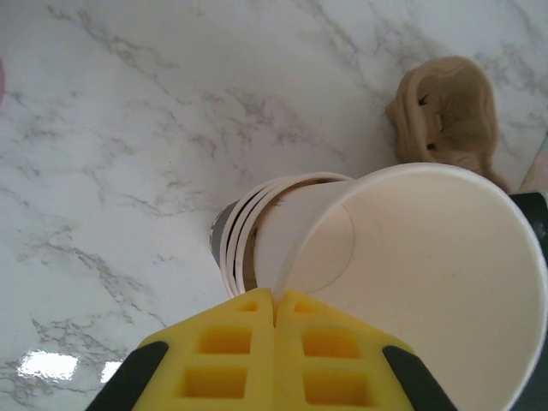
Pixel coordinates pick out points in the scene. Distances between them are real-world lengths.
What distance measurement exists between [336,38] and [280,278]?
314 millimetres

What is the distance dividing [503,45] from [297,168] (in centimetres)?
33.1

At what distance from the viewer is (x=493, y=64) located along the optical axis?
41.1 cm

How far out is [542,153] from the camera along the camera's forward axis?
445 mm

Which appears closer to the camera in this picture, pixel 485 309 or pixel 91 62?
pixel 485 309

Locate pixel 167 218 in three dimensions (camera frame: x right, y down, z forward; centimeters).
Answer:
(-8.6, 1.2, 27.4)

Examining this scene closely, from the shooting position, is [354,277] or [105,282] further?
[105,282]

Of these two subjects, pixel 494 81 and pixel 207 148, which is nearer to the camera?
pixel 207 148

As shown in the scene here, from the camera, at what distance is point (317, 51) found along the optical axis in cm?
32.3

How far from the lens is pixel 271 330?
0.069m

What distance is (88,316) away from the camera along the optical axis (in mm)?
253

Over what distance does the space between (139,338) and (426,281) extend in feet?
0.743

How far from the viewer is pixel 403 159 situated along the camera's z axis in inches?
13.63

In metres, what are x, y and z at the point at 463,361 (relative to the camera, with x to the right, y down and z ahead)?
(0.067, 0.056, 0.117)

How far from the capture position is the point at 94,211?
0.837 ft

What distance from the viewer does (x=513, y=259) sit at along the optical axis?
10.3 centimetres

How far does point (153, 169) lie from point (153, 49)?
0.098 meters
